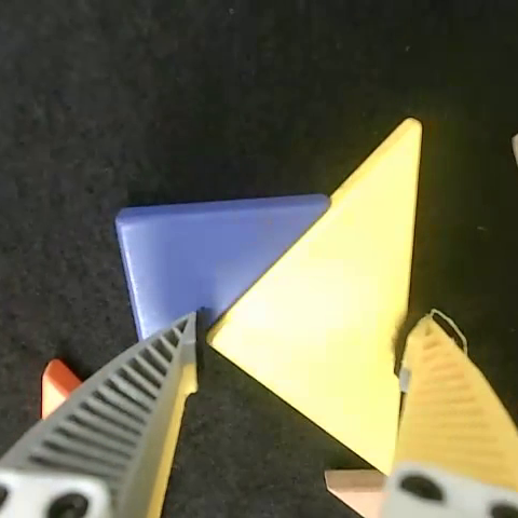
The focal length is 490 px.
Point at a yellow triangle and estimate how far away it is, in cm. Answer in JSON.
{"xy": [312, 328], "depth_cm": 12.1}
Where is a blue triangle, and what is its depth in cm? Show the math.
Location: (192, 256)
Endpoints: (126, 275), (294, 242)
Span in pixels = sqrt((294 - 126)^2 + (275 - 242)^2) = 171 px
Actual span: about 4.2 cm
Distance from the camera = focal length * actual span / span in pixels = 490 * 4.2 / 171 = 12.0 cm
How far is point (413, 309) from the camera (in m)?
0.127
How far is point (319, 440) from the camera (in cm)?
14.5
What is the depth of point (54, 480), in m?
0.073
